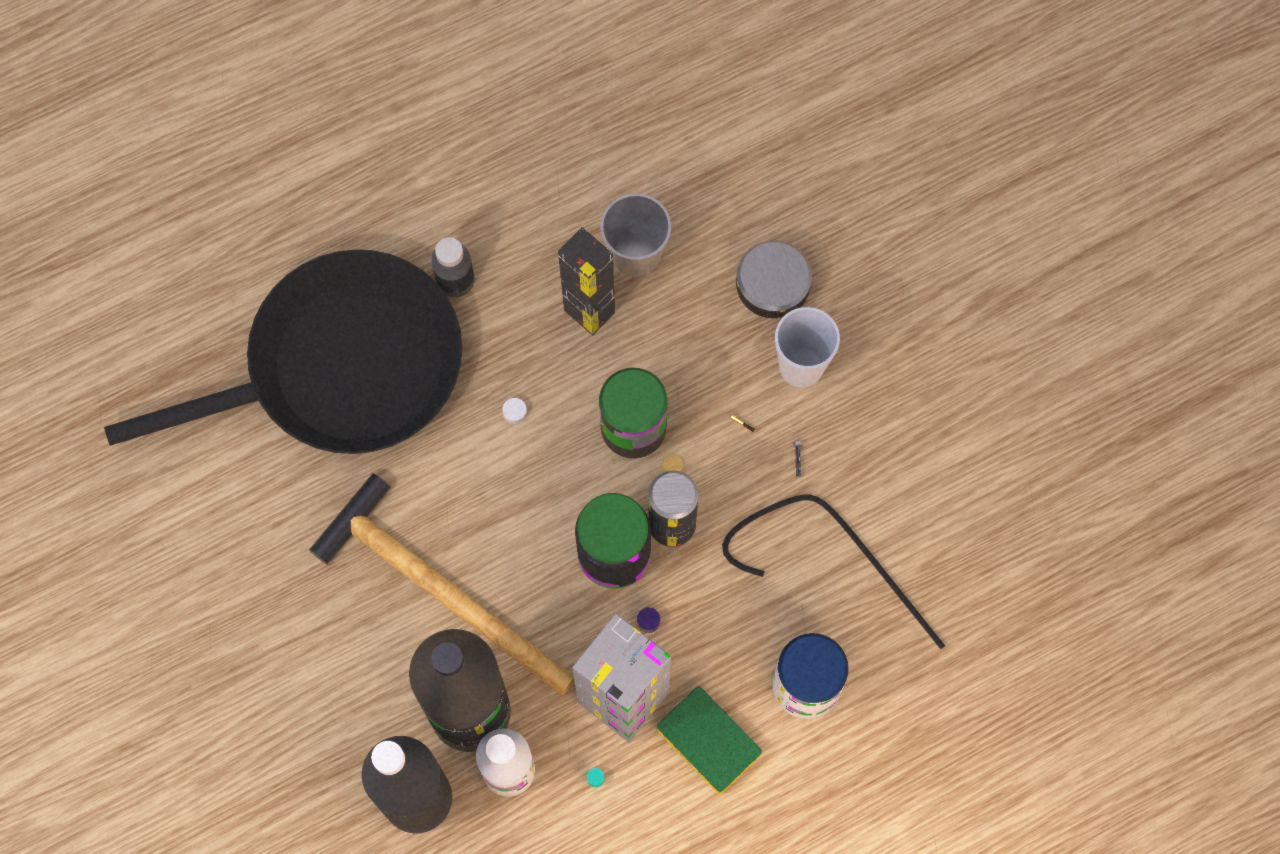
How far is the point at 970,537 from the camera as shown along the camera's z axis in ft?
8.534

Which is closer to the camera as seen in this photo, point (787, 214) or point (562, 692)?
point (562, 692)

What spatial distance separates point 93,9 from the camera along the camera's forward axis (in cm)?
278.5

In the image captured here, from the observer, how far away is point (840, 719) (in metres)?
2.545

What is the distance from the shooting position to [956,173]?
8.935 ft

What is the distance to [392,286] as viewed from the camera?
2677mm

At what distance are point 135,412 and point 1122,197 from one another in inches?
45.45

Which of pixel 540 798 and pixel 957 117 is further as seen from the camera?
pixel 957 117

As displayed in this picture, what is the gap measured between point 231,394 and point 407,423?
0.197 metres

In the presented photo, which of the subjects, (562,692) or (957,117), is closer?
(562,692)

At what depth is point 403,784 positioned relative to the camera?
2.296 metres

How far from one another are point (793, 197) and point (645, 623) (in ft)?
1.748

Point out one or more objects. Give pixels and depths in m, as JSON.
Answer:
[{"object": "bottle", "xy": [407, 784], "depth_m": 2.300}]

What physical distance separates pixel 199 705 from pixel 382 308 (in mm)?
491

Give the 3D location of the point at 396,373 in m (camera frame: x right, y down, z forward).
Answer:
(-0.275, -0.060, 2.652)

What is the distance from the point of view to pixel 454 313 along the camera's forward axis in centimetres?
262.9

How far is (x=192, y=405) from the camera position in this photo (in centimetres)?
258.6

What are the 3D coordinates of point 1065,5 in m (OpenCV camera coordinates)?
(0.504, -0.499, 2.783)
